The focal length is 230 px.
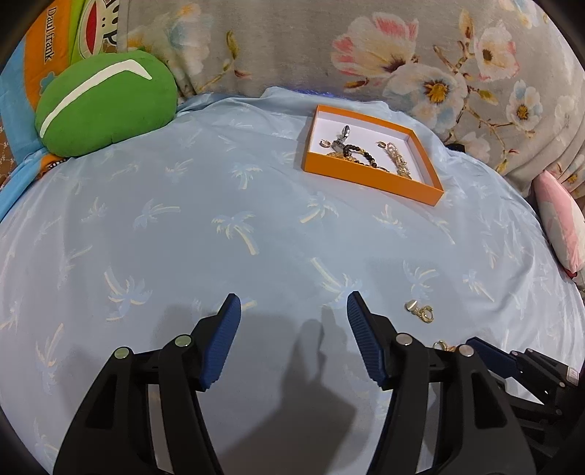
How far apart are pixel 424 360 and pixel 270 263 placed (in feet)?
0.43

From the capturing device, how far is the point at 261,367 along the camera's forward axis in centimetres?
11.5

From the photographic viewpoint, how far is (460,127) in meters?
0.43

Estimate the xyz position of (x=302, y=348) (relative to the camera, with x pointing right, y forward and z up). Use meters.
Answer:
(0.006, 0.128, -0.069)

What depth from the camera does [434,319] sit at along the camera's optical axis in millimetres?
153

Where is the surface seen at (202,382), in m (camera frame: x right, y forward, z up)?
(-0.031, 0.061, -0.049)

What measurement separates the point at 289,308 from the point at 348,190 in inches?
7.02

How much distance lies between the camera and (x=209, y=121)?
0.36 m

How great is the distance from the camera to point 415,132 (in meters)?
0.40

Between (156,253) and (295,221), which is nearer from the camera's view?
(156,253)

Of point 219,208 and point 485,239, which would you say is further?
point 485,239

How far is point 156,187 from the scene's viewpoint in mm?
220

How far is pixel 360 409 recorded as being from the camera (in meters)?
0.10

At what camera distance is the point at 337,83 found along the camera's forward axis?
0.41 metres

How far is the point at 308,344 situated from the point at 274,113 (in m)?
0.42

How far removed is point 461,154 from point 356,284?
1.898 ft

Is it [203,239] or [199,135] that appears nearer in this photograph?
[203,239]
